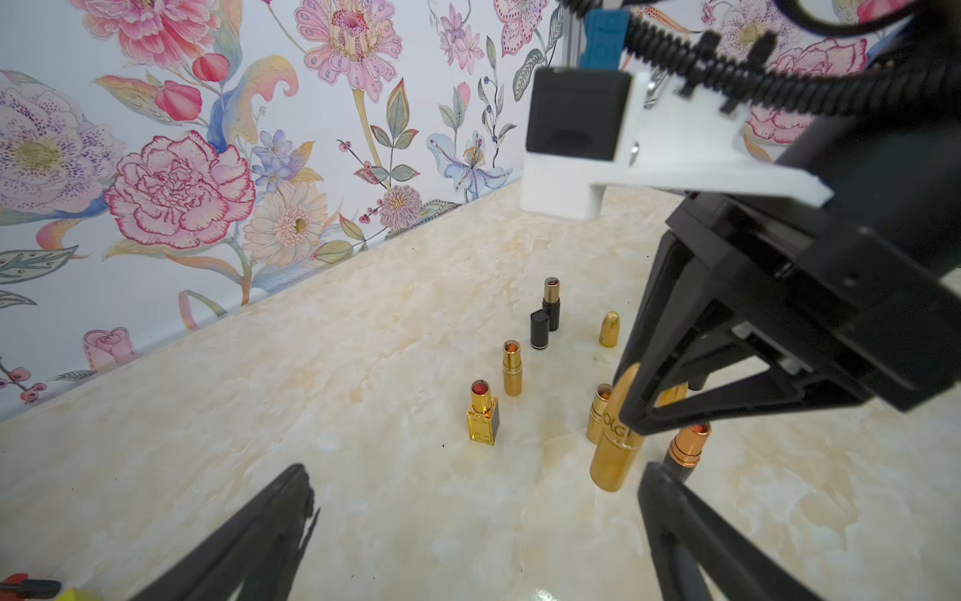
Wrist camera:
Teleop check — nudging the hand 100 millimeters forward, would it still be short of the black cap? (yes/no) yes
How far across, left or right, is the black-and-copper lipstick tube located at (552,284) from the jaws? 88 millimeters right
The black-and-copper lipstick tube located at (552,284) — how far ahead of the fingertips along the approach axis? 288 millimeters
Looking at the image, does the black cap sit to the right of the end effector? (yes/no) yes
